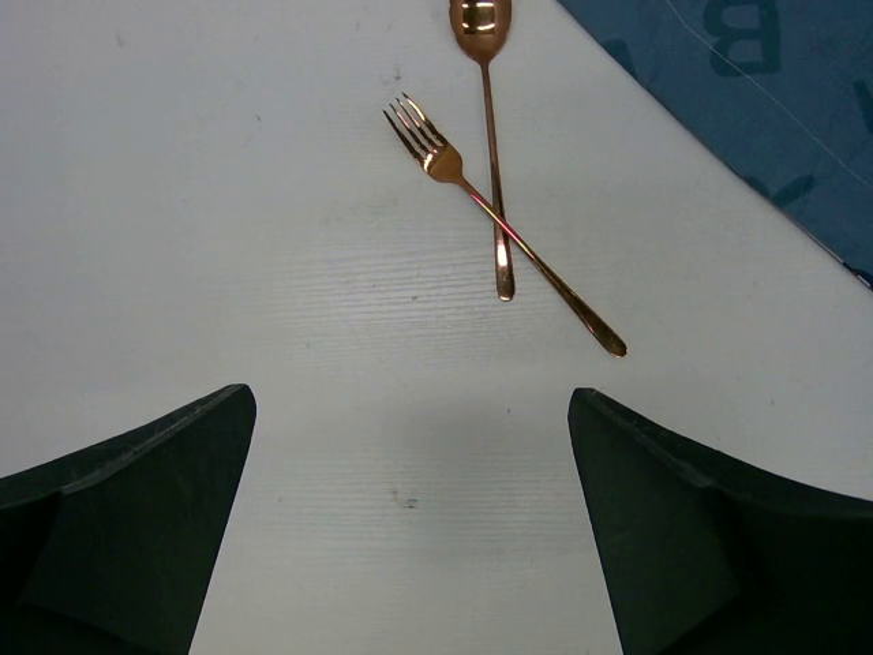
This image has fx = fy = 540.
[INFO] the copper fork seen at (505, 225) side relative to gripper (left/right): right
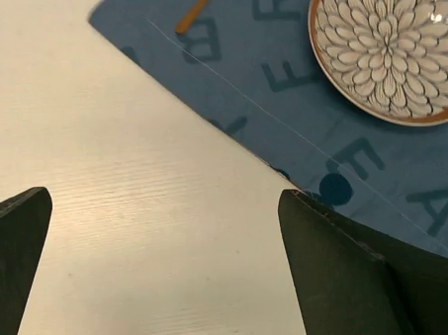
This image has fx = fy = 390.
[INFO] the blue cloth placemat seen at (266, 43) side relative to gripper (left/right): right
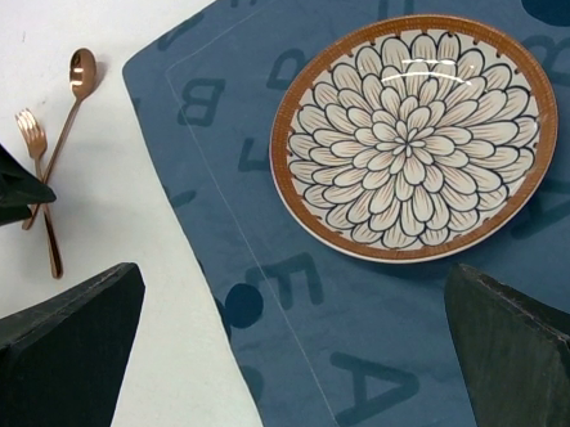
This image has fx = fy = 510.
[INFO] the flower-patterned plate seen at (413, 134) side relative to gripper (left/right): right
